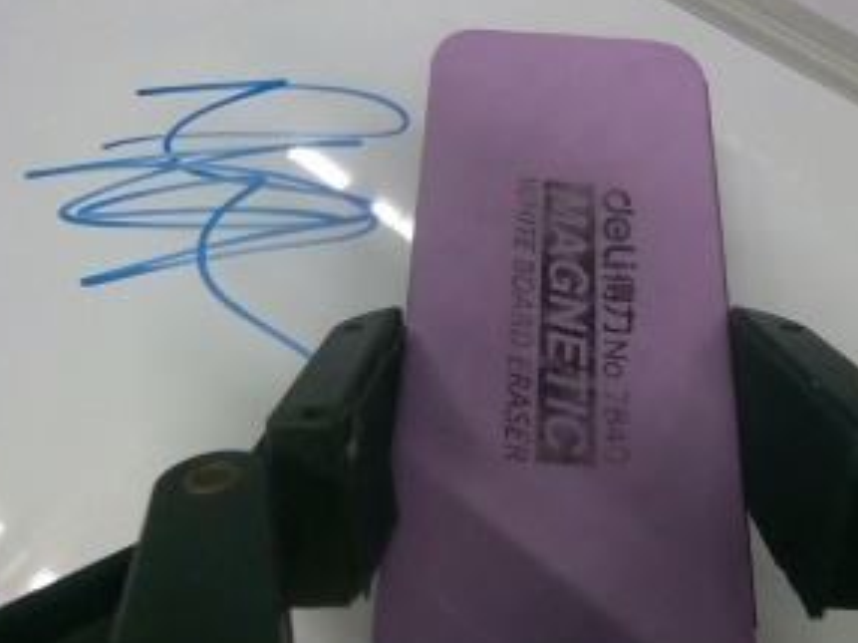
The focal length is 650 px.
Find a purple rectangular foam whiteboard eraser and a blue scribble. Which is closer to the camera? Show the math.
Purple rectangular foam whiteboard eraser: pixel (566, 566), depth ≈ 8.0 cm
Blue scribble: pixel (273, 213), depth ≈ 13.6 cm
Comparison: 8.0 < 13.6
Closer to the camera: purple rectangular foam whiteboard eraser
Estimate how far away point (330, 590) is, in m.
0.073
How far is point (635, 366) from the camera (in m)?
0.088
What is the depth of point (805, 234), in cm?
13.9
